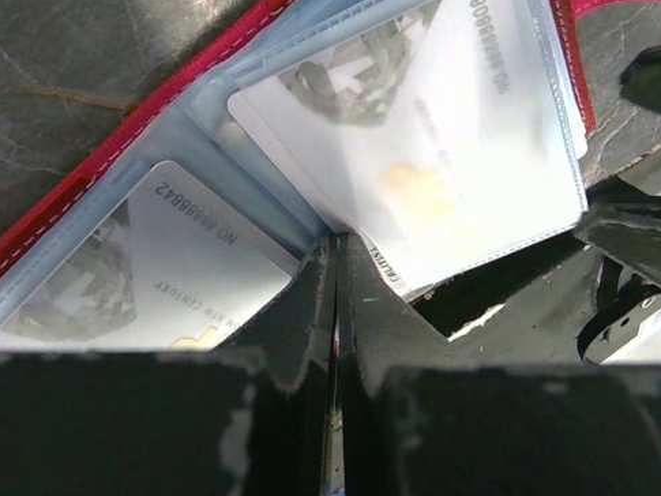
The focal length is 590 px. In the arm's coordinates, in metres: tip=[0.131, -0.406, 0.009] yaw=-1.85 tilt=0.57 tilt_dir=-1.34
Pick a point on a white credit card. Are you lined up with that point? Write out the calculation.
White credit card: at (405, 124)
Where the gripper would land: (329, 237)
Offset right in the picture ≈ 0.008 m
Offset up in the picture ≈ 0.041 m
Picture right, in the arm's axes = (cos(yaw), sin(yaw)) = (cos(-1.85), sin(-1.85)) = (-0.276, -0.961)
Picture up, in the arm's axes = (-sin(yaw), cos(yaw)) = (0.961, -0.276)
Move = offset right × picture right + offset up × picture up = 0.008 × (-0.276, -0.961) + 0.041 × (0.961, -0.276) = (0.037, -0.019) m
Goal = tip + move = (0.131, -0.406) + (0.037, -0.019) = (0.168, -0.425) m
Length of the move = √(0.037² + (-0.019)²) = 0.042 m
Lined up (within 0.02 m)? 0.042 ≥ 0.02, so no
